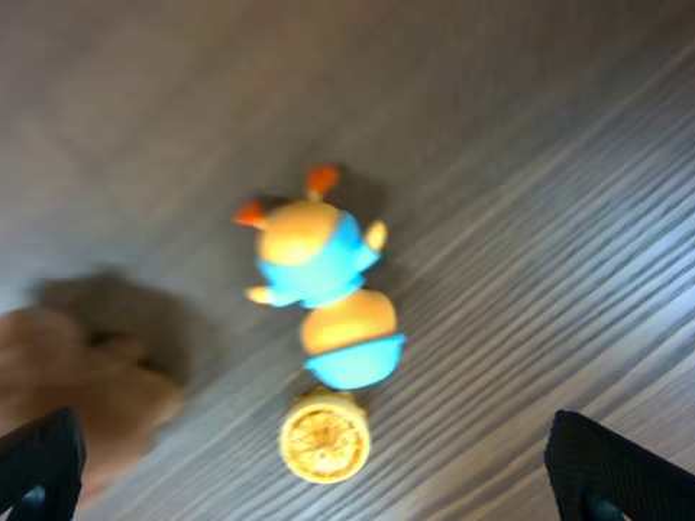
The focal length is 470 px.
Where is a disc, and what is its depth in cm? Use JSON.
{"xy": [323, 443], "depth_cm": 27.2}
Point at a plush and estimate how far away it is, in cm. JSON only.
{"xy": [77, 384], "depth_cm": 23.4}
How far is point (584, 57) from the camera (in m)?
0.257
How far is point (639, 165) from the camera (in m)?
0.262
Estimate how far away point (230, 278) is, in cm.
28.7
